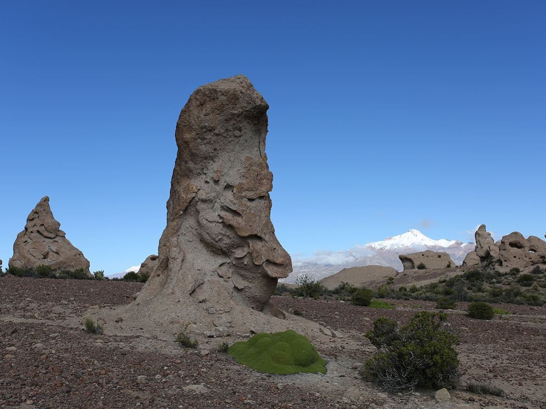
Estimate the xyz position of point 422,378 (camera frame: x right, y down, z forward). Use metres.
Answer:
(2.21, 2.57, 7.29)

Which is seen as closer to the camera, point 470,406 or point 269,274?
point 470,406

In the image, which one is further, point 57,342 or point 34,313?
point 34,313

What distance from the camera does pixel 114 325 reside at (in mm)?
10081

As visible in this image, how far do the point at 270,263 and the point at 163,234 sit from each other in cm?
266

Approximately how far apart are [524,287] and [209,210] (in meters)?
27.7

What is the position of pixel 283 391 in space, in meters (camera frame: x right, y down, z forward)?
(0.15, 2.61, 6.92)

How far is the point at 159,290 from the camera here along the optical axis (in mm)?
11401

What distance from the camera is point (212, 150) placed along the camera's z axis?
1150cm

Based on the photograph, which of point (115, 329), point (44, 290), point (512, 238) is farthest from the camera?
point (512, 238)

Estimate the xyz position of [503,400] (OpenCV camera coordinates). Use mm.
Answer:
(3260, 2776, 6943)

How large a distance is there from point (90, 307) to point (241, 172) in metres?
5.02

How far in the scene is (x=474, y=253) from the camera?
47311 millimetres

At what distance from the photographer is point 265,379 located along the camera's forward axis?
7431 millimetres

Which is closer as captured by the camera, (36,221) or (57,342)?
(57,342)

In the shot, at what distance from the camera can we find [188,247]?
1155 centimetres

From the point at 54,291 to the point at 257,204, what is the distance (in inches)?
265

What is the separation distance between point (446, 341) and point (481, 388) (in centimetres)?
80

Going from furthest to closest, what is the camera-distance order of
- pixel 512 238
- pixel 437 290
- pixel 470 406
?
pixel 512 238 > pixel 437 290 > pixel 470 406

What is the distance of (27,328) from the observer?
30.0 feet

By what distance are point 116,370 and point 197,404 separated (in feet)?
5.30

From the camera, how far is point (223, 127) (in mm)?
11448

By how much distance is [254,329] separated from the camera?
10241mm
